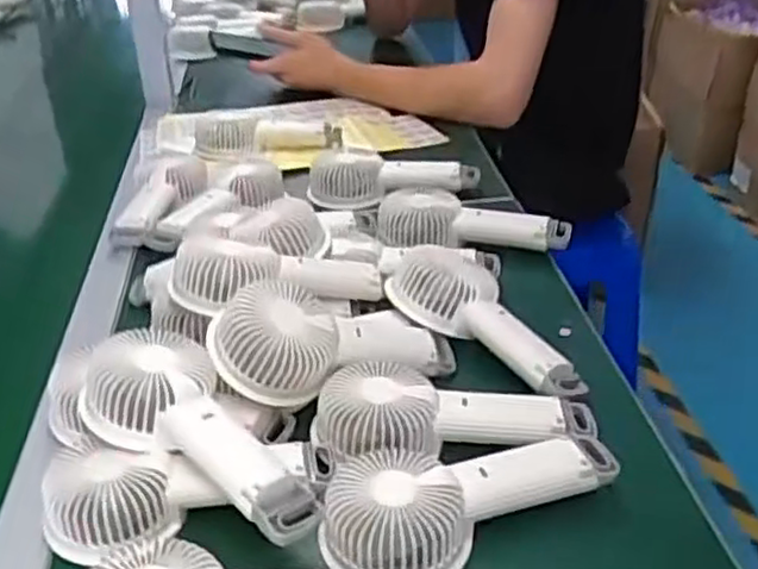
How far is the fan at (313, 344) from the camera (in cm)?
59.1
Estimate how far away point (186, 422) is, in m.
0.482
